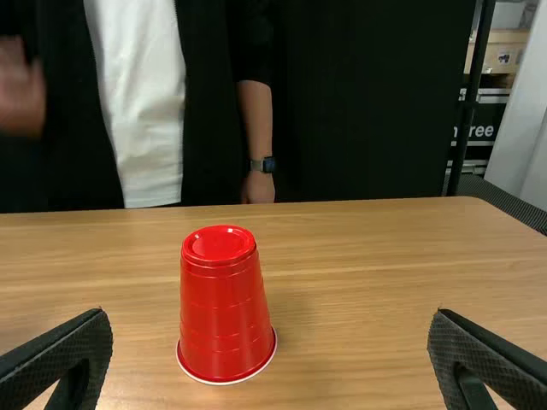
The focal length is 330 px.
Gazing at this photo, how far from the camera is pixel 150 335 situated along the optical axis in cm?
33.4

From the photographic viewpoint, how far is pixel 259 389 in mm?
277

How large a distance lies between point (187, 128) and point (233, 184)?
5.67 inches

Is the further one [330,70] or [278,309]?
[330,70]

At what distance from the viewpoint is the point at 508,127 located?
6.373 feet

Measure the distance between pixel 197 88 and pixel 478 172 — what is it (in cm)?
214.6

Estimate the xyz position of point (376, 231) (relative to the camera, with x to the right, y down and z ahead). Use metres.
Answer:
(0.174, 0.040, 0.532)

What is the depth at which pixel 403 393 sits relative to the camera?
0.270m

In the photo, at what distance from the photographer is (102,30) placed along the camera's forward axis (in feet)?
1.800

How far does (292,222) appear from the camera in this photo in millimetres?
567

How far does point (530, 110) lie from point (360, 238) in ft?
6.489

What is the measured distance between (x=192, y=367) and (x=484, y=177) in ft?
7.735

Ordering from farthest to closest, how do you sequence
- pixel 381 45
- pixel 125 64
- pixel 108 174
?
pixel 381 45, pixel 108 174, pixel 125 64

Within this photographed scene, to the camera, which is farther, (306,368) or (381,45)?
(381,45)

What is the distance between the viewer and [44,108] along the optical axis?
591 mm

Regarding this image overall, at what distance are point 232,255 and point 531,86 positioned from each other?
2271mm

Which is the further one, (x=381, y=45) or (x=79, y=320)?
(x=381, y=45)

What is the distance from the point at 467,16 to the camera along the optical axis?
826 mm

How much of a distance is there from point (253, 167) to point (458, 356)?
64.3cm

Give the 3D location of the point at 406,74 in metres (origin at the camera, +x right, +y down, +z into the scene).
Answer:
(0.358, -0.342, 0.853)

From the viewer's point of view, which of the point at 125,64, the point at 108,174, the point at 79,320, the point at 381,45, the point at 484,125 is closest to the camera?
the point at 79,320

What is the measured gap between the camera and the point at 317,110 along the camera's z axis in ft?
2.814

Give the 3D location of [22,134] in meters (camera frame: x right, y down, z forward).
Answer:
(-0.454, -0.133, 0.607)
